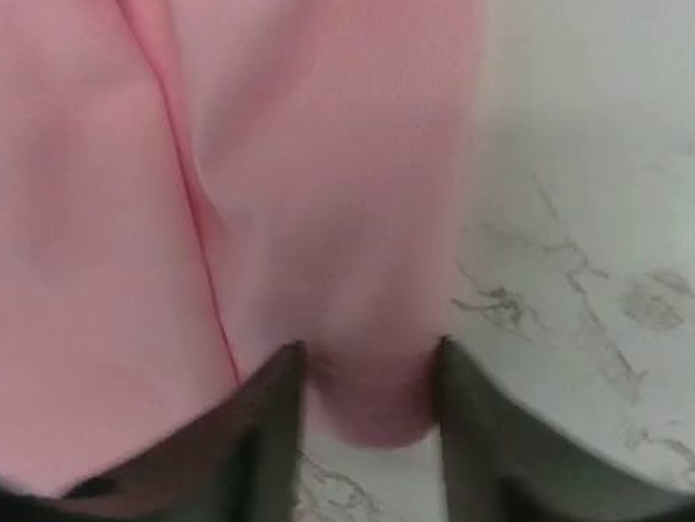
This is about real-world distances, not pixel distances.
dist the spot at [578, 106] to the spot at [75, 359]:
5.3 inches
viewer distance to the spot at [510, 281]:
5.6 inches
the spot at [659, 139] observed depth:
4.9 inches
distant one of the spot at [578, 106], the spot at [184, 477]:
The spot at [578, 106]
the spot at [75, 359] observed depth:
6.9 inches
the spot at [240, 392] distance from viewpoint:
4.4 inches
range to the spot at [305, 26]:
5.2 inches
